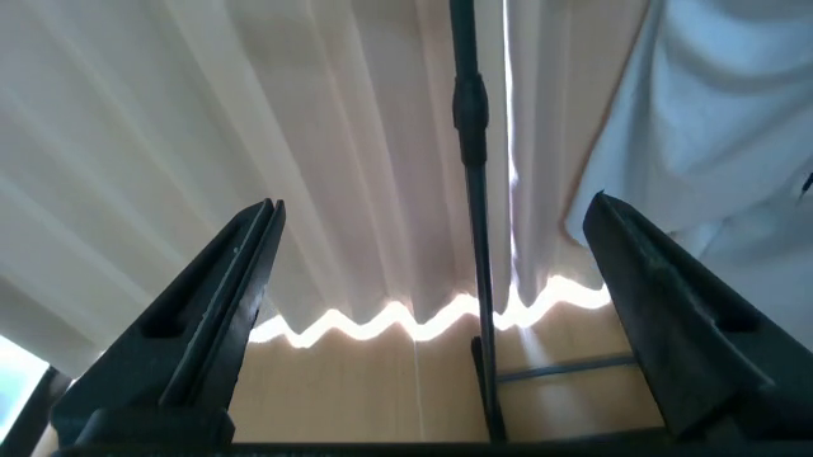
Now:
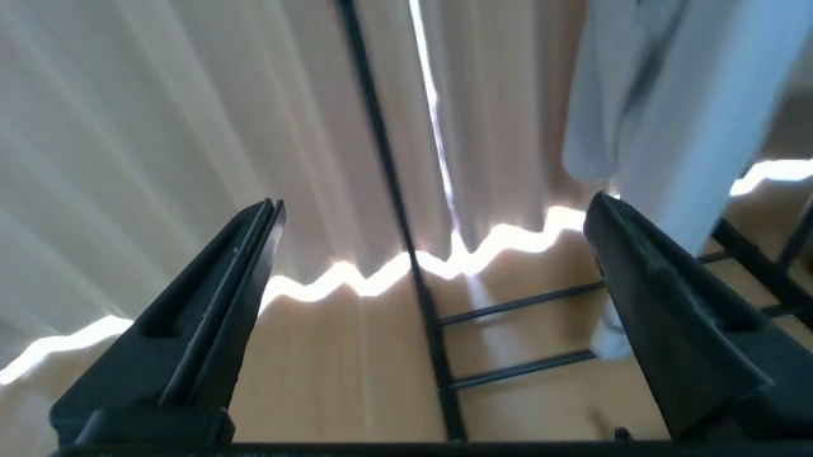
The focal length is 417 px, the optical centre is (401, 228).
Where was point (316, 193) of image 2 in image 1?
[381, 247]
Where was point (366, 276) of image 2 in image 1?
[421, 321]
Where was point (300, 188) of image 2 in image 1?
[366, 243]
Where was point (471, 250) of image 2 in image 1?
[528, 303]
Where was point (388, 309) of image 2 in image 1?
[440, 357]
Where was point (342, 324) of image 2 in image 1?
[396, 368]
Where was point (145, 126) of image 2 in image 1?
[224, 188]
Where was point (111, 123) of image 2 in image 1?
[192, 187]
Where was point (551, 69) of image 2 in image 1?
[639, 151]
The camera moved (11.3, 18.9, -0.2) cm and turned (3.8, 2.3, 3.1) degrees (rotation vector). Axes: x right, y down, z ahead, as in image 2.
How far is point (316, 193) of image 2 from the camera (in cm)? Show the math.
In image 1: (381, 247)
Lens distortion: small
Corrected for the turn = (381, 247) rotated by (-3.8, -2.3, -3.1) degrees = (366, 276)
Disparity in y = 276 - 193 = 83 px
Pixels from centre = 276 - 228 = 48 px
Depth = (focal length · move down - pixels from centre · move ahead) / disparity = (417 · 18.9 - 48 · (-0.2)) / 83 = (7881.3 - (-9.6)) / 83 = 7890.9 / 83 = 95.1 cm
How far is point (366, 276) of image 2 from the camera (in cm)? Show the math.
In image 1: (421, 321)
Lens distortion: small
Corrected for the turn = (421, 321) rotated by (-3.8, -2.3, -3.1) degrees = (410, 350)
Disparity in y = 350 - 276 = 74 px
Pixels from centre = 350 - 228 = 122 px
Depth = (focal length · move down - pixels from centre · move ahead) / disparity = (417 · 18.9 - 122 · (-0.2)) / 74 = (7881.3 - (-24.4)) / 74 = 7905.7 / 74 = 106.8 cm
